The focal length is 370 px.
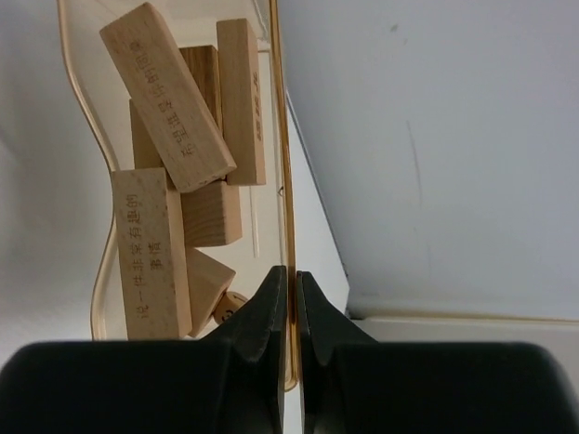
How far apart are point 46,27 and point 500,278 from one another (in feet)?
2.542

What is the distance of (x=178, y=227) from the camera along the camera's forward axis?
0.144 metres

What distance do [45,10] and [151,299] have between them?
6.56 inches

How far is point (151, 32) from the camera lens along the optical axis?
0.132m

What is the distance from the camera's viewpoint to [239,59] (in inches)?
5.88

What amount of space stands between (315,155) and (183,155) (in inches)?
19.02

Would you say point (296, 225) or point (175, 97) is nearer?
point (175, 97)

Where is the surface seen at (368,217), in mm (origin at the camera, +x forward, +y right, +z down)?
(681, 147, 2)

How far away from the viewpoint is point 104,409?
3.0cm

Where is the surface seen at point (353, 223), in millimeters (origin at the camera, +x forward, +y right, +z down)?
(702, 123, 13)

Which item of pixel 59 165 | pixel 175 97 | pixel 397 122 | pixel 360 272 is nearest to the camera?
pixel 175 97

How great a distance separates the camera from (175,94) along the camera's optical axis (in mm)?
133

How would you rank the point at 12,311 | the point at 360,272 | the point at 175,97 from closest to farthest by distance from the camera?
1. the point at 175,97
2. the point at 12,311
3. the point at 360,272

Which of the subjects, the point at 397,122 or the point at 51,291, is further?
the point at 397,122

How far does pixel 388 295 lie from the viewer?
846 millimetres

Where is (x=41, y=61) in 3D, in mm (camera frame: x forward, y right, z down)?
(189, -127, -79)

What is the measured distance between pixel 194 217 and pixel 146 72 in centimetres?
5.7

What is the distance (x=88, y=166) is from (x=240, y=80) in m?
0.116

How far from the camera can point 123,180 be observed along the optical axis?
135 millimetres

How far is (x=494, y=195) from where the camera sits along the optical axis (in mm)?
570

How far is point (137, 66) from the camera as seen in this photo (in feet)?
0.438

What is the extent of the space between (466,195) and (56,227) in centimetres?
57.0
